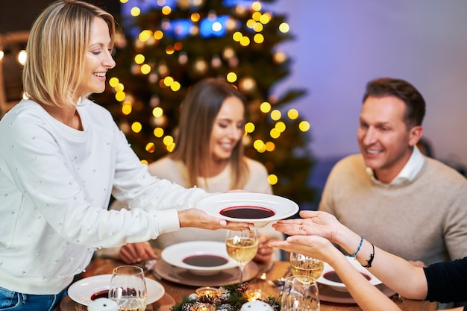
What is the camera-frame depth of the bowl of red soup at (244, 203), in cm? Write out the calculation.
Edges: (197, 202), (294, 215)
Actual size across the line of sight ~ 31.8 cm
Size in the image = sqrt((294 - 197)**2 + (215 - 202)**2) = 98 px
Focal length ~ 560 px
Depth = focal length * actual size / size in the image = 560 * 31.8 / 98 = 181.7 cm
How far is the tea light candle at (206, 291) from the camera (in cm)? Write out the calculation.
Edges: (195, 291), (219, 292)
Actual size across the line of sight ~ 7.8 cm
Size in the image = sqrt((219 - 195)**2 + (292 - 291)**2) = 24 px
Depth = focal length * actual size / size in the image = 560 * 7.8 / 24 = 182.0 cm
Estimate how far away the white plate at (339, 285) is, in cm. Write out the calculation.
Edges: (316, 280), (381, 283)
Actual size across the line of sight ~ 23.5 cm
Size in the image = sqrt((381 - 316)**2 + (283 - 280)**2) = 65 px
Depth = focal length * actual size / size in the image = 560 * 23.5 / 65 = 202.5 cm
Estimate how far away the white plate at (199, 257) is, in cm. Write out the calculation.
Edges: (162, 259), (229, 256)
Actual size across the line of sight ~ 26.9 cm
Size in the image = sqrt((229 - 162)**2 + (259 - 256)**2) = 67 px
Depth = focal length * actual size / size in the image = 560 * 26.9 / 67 = 224.8 cm
